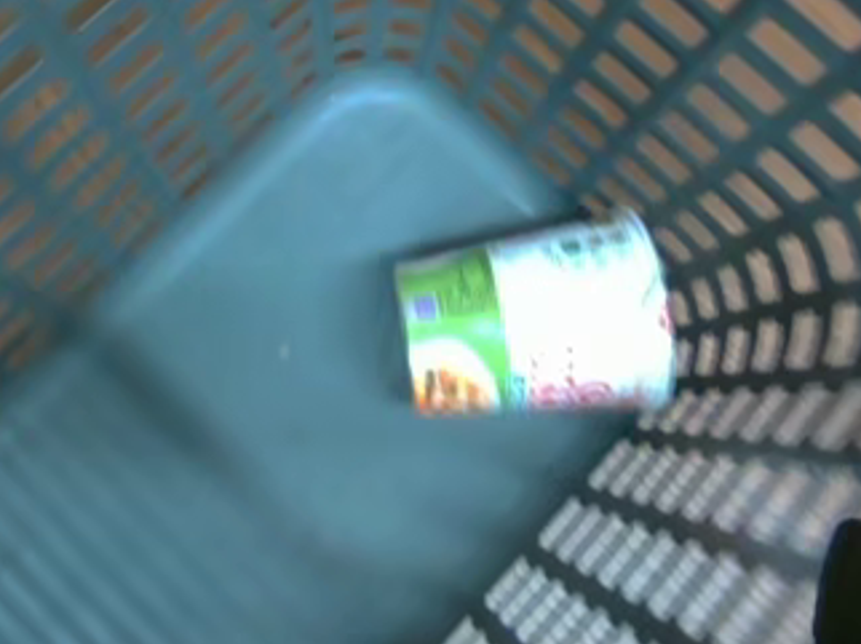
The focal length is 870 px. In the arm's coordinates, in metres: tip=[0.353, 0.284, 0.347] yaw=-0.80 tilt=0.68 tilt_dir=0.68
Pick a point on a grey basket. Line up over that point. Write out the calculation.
Grey basket: pixel (260, 33)
Going straight down, the gripper lands at: (321, 485)
Gap right in the picture ≈ -0.032 m
Gap up in the picture ≈ 0.181 m
Picture right, in the arm's axes = (cos(yaw), sin(yaw)) = (cos(-0.80), sin(-0.80)) = (0.697, -0.717)
Picture up, in the arm's axes = (-sin(yaw), cos(yaw)) = (0.717, 0.697)
Move = gap right × picture right + gap up × picture up = -0.032 × (0.697, -0.717) + 0.181 × (0.717, 0.697) = (0.107, 0.149) m
Target = tip + move = (0.353, 0.284) + (0.107, 0.149) = (0.460, 0.433) m
Distance to move = √(0.107² + 0.149²) = 0.183 m
Lined up to begin with (within 0.02 m)? 0.183 ≥ 0.02, so no
